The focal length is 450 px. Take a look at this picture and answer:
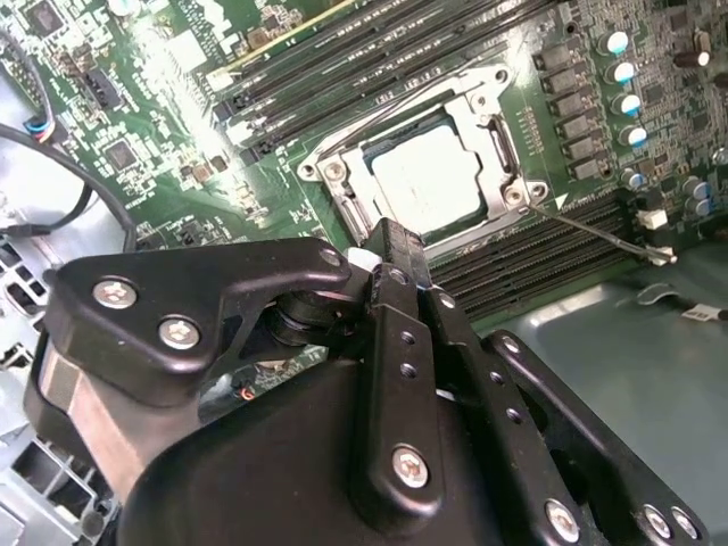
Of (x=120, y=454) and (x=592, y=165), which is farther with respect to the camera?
(x=592, y=165)

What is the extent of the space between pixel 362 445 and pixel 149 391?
0.032m

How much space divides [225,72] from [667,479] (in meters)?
0.214

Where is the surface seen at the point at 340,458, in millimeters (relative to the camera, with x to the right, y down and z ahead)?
(-3, 28, 67)

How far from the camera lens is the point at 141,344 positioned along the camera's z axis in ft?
0.212

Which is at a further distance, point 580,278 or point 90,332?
point 580,278

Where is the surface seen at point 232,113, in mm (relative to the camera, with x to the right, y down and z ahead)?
(-53, -65, 185)

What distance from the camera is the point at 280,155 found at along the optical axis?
0.686ft

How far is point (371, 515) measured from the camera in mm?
60

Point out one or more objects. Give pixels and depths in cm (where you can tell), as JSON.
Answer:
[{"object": "cpu", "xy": [425, 182], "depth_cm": 20.6}, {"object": "thin wire lever", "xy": [615, 240]}]

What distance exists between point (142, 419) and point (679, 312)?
0.741ft

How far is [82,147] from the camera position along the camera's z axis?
0.678 feet

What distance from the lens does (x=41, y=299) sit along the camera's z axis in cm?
23.8

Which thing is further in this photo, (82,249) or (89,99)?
(82,249)

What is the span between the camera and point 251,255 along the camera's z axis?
98 mm

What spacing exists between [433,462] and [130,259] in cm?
6.1

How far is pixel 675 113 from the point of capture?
201 mm

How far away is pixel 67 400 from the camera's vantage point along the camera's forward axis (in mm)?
71
